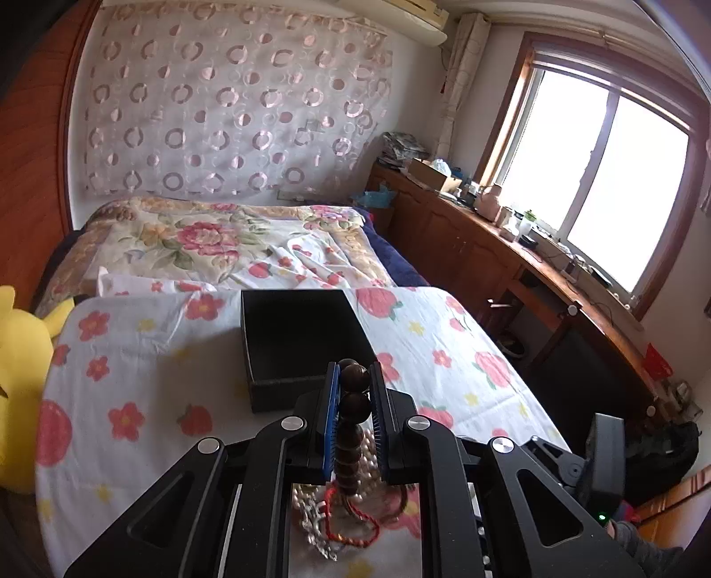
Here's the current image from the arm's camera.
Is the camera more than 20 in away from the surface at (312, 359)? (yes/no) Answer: No.
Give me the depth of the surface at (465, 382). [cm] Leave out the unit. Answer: 36.1
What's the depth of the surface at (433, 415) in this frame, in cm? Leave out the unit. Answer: 30.3
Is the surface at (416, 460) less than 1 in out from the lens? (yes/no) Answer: No.
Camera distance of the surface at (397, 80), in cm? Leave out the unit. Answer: 164.4
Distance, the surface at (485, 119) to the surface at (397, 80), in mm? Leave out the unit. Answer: 763
